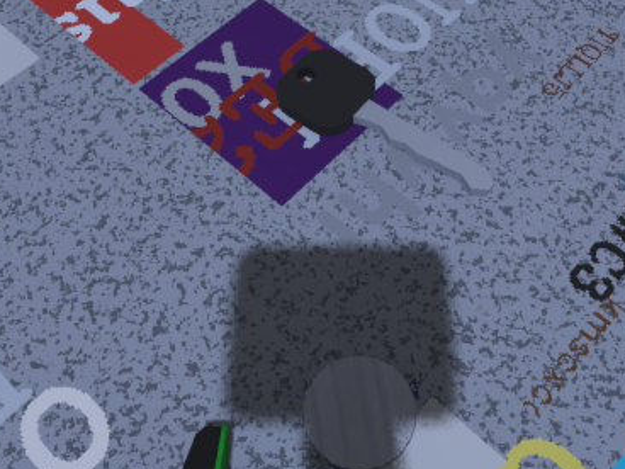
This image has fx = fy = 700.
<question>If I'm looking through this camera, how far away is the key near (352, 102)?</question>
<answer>14.5 cm.</answer>
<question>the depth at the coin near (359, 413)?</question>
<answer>11.7 cm.</answer>
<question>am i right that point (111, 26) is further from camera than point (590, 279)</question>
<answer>Yes.</answer>
